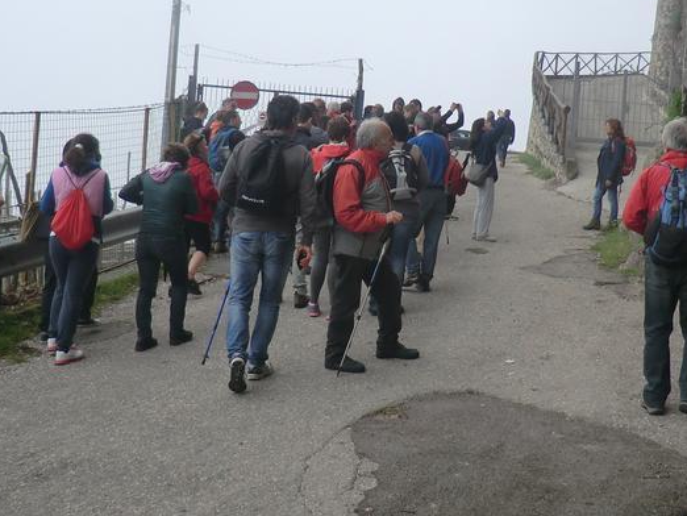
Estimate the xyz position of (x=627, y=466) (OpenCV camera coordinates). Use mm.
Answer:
(1538, 1129, 4965)

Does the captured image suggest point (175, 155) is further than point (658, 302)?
Yes

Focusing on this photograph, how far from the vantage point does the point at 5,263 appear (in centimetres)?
856

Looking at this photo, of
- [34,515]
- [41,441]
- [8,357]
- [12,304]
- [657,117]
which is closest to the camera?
[34,515]

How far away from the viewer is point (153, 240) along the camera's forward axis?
7831 millimetres

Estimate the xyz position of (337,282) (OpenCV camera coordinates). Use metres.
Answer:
(-0.04, 0.18, 7.04)

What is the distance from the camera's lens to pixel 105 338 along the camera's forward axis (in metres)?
8.38

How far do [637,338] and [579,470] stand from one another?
342 cm

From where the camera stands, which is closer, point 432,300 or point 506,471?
point 506,471

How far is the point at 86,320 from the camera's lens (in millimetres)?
8932

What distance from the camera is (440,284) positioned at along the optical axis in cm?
1062

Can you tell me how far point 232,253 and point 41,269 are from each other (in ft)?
12.4

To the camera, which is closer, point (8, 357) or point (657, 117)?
point (8, 357)

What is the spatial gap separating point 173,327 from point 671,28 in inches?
932

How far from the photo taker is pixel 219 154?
10.9 metres

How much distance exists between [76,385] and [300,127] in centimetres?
478

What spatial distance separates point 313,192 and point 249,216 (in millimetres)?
498

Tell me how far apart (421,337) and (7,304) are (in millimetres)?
4139

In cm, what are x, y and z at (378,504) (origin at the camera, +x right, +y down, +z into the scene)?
(18, 121, 458)

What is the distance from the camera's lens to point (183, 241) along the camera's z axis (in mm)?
7922

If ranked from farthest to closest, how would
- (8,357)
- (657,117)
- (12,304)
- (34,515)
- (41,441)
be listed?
(657,117), (12,304), (8,357), (41,441), (34,515)

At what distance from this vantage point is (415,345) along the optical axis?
309 inches

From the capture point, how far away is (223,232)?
12.6 meters
